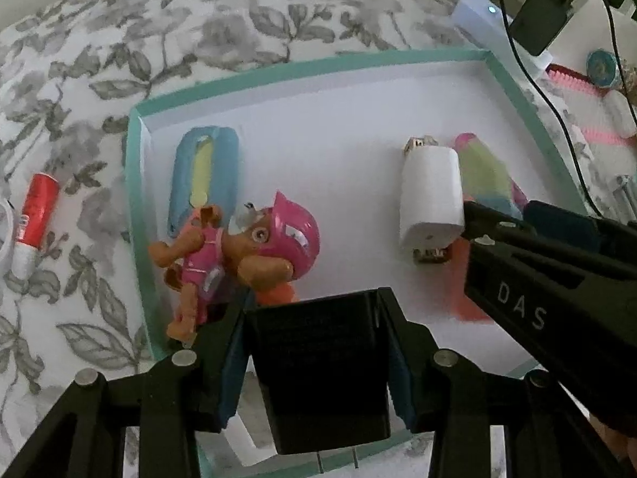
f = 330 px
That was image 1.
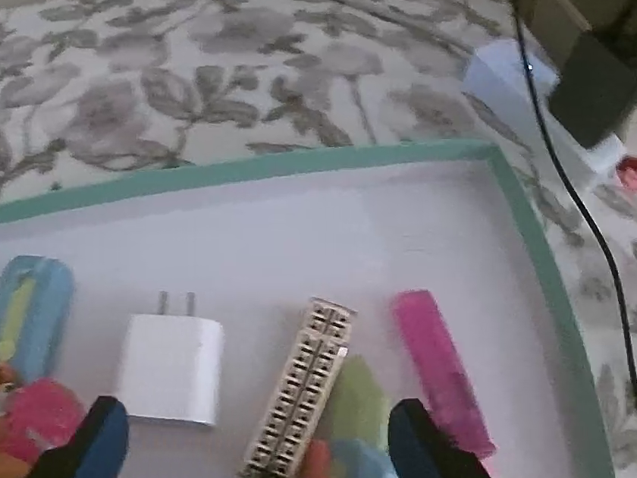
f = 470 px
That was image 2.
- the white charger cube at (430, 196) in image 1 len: 5.2 centimeters
